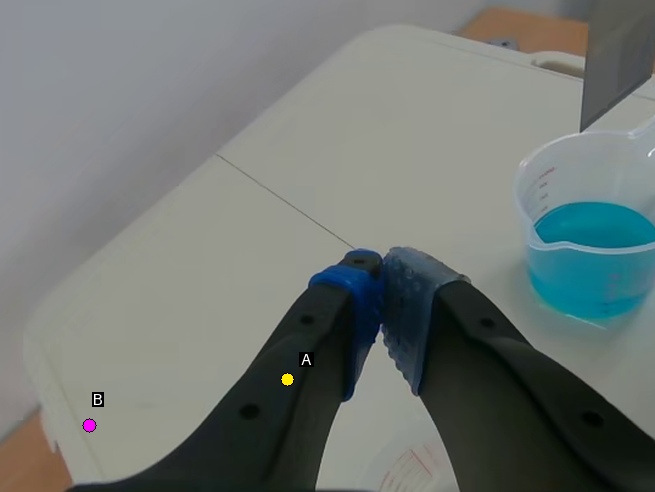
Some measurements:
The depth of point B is 14.6 in.
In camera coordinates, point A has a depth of 2.6 in.
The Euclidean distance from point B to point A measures 14.8 in.
